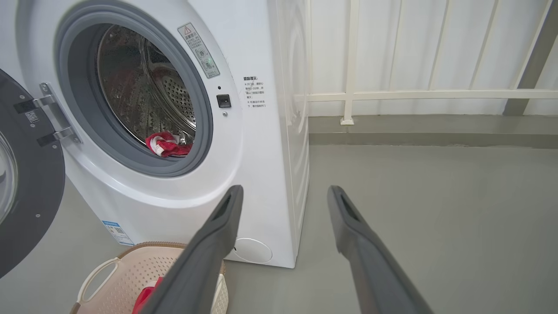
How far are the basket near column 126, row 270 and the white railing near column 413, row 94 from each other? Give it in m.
About 1.427 m
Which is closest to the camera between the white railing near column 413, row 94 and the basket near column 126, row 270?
The basket
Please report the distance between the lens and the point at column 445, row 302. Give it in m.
About 0.492 m
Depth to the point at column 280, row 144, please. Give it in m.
About 0.379 m
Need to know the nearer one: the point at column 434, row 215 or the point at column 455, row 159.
The point at column 434, row 215
